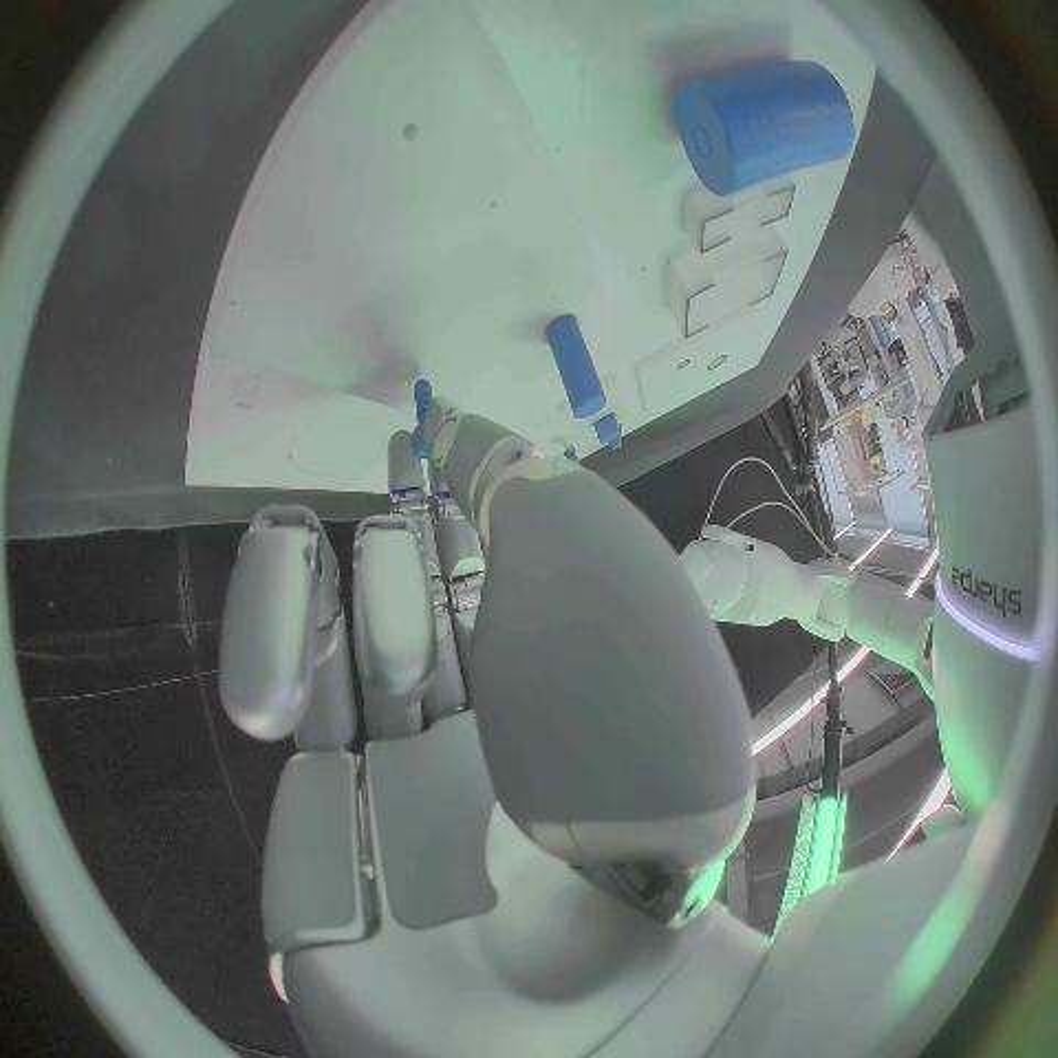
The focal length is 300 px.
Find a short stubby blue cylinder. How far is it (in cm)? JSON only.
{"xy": [583, 384], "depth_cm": 12.3}
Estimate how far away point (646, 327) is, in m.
0.164
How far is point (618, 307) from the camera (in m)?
0.143
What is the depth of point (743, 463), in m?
0.638
